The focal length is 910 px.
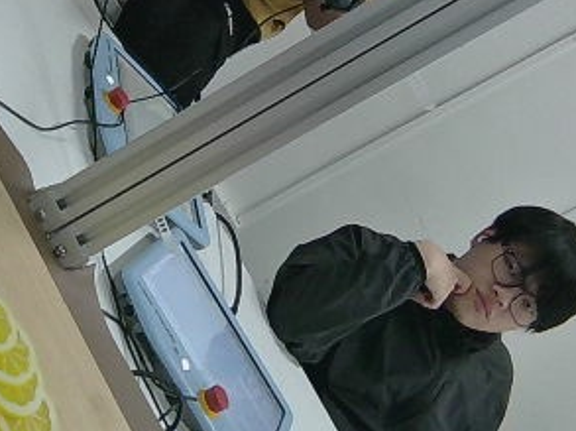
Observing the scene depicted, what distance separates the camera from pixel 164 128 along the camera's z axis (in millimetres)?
680

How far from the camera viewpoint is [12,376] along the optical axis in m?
0.56

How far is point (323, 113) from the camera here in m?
0.66

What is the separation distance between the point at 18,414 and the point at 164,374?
0.47 meters

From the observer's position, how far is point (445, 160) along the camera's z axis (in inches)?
101.52

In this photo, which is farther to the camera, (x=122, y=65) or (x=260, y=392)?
(x=122, y=65)

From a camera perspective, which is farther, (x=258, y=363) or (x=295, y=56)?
(x=258, y=363)

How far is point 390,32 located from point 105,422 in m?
0.34

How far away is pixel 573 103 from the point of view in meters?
2.49

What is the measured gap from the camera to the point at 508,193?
2.57 meters

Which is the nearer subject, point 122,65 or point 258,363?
point 258,363

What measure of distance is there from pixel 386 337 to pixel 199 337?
543 mm

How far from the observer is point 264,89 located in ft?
2.17

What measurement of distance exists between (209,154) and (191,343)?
1.437 feet

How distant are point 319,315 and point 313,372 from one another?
0.17 m

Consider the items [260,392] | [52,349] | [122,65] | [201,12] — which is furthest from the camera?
[201,12]

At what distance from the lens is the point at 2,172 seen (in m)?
0.69

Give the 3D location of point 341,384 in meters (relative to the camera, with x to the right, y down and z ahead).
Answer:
(0.087, 0.278, 1.534)

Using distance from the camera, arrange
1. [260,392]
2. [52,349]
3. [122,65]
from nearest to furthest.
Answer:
[52,349]
[260,392]
[122,65]

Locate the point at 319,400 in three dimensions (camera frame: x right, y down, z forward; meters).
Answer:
(0.049, 0.291, 1.466)

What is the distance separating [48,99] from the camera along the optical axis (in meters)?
1.09

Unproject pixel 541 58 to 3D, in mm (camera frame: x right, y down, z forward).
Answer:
(687, -428, 2477)

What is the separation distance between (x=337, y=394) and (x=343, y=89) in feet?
3.16
